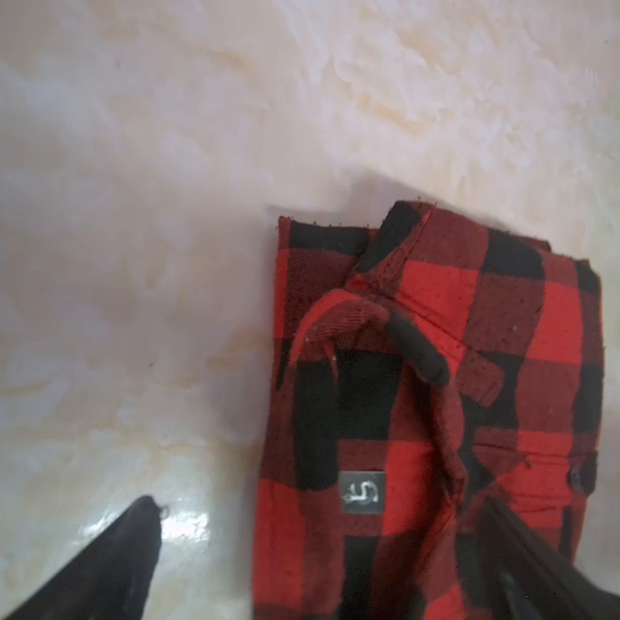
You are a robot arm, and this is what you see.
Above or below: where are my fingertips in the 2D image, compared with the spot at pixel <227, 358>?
below

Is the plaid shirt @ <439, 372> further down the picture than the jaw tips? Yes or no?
no

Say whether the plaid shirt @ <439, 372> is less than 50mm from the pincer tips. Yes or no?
no

